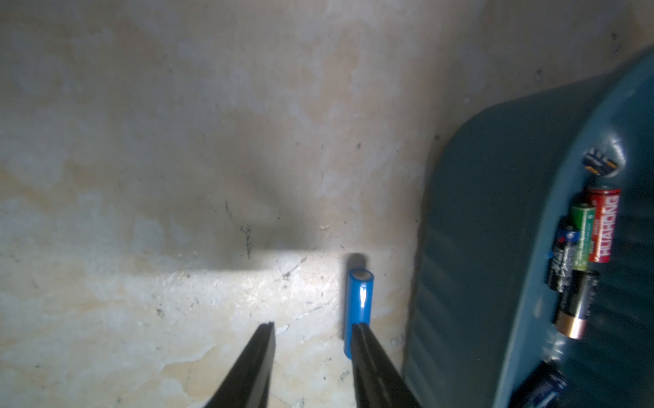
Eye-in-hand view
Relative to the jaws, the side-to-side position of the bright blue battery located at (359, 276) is 0.021 metres to the right.
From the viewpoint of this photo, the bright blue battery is 0.122 metres away.
